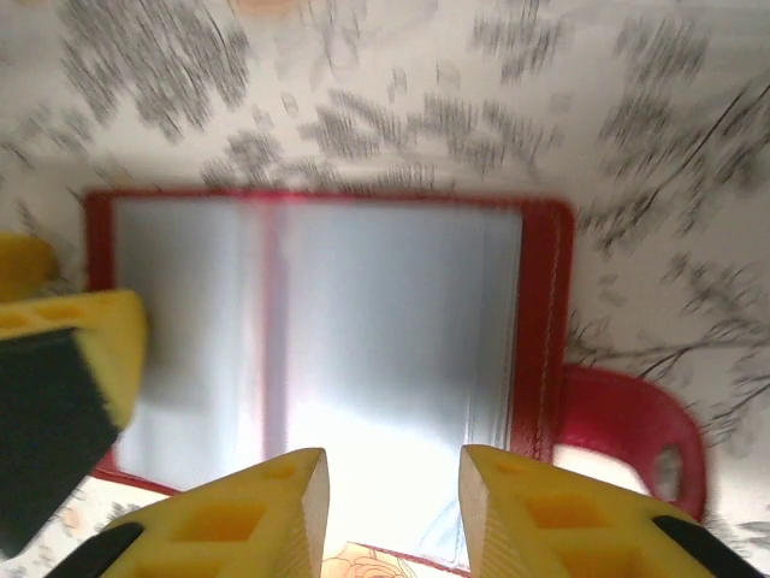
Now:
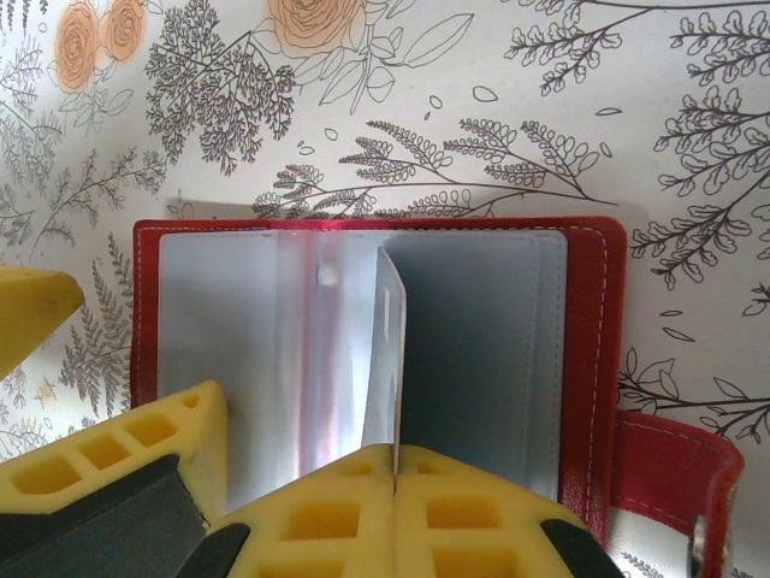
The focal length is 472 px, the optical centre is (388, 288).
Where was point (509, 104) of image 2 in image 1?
[471, 87]
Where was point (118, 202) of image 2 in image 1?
[30, 164]
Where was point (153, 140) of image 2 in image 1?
[73, 97]
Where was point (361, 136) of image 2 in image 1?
[322, 106]
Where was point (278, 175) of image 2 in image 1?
[230, 141]
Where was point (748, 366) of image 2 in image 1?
[665, 322]
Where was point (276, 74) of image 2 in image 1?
[227, 39]
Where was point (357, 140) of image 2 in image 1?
[318, 110]
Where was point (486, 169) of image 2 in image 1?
[449, 146]
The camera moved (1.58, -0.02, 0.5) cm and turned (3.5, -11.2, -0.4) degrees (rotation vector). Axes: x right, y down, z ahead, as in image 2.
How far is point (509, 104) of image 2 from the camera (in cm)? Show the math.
In image 1: (471, 87)
Lens distortion: small
With the camera's turn undone = (471, 87) rotated by (-3.5, 11.2, 0.4) degrees = (569, 111)
Parallax in x = 569 - 509 = 60 px
Pixels from centre = 569 - 388 = 181 px
Depth = (focal length × move right - pixels from centre × move ahead) / parallax = (472 × 1.58 - 181 × 0.5) / 60 = (745.76 - 90.5) / 60 = 655.26 / 60 = 10.9 cm
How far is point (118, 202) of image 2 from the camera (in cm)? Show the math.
In image 1: (30, 164)
Lens distortion: small
With the camera's turn undone = (30, 164) rotated by (-3.5, 11.2, 0.4) degrees = (162, 205)
Parallax in x = 162 - 118 = 44 px
Pixels from centre = 162 - 388 = -226 px
Depth = (focal length × move right - pixels from centre × move ahead) / parallax = (472 × 1.58 - (-226) × 0.5) / 44 = (745.76 - (-113)) / 44 = 858.76 / 44 = 19.5 cm
